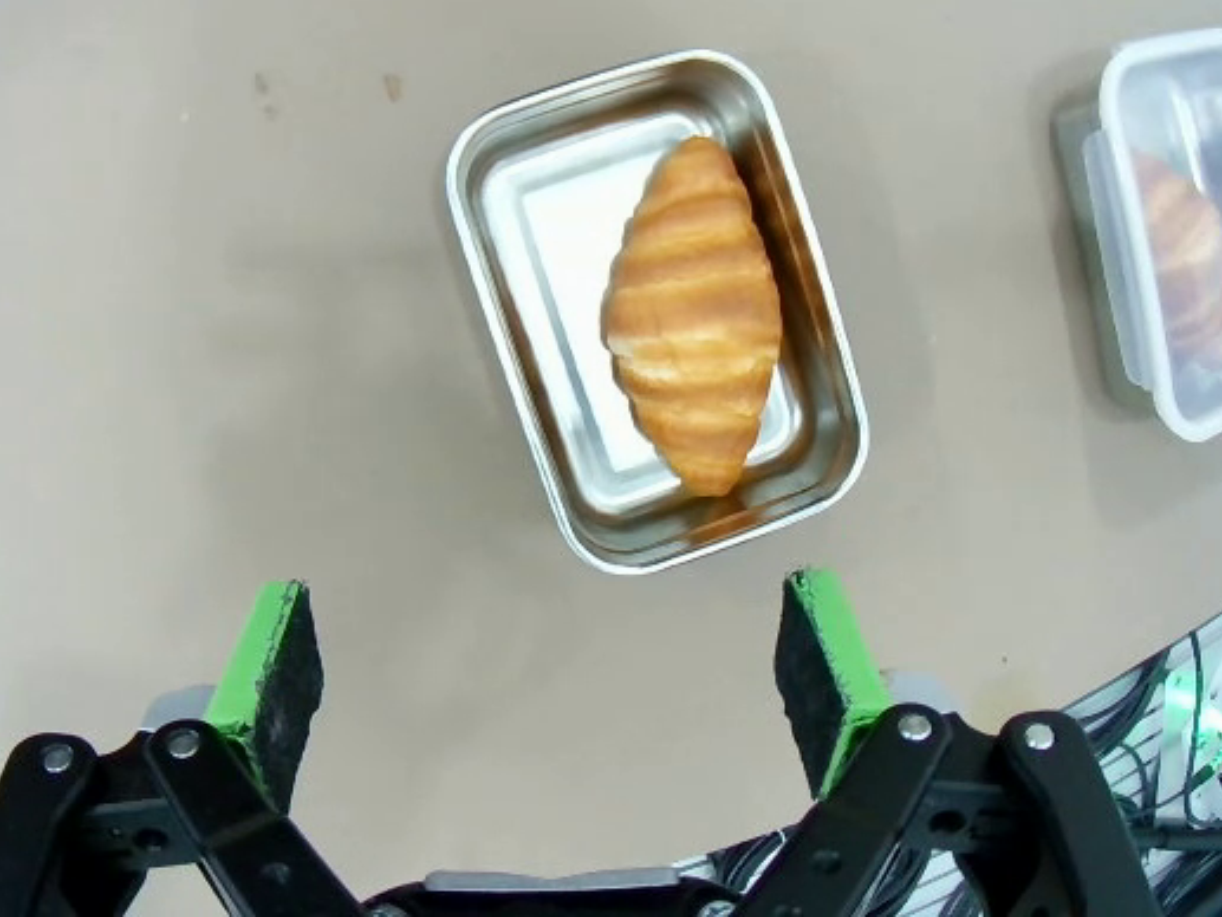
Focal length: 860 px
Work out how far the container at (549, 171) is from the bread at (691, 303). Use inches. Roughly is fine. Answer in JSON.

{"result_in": 3}

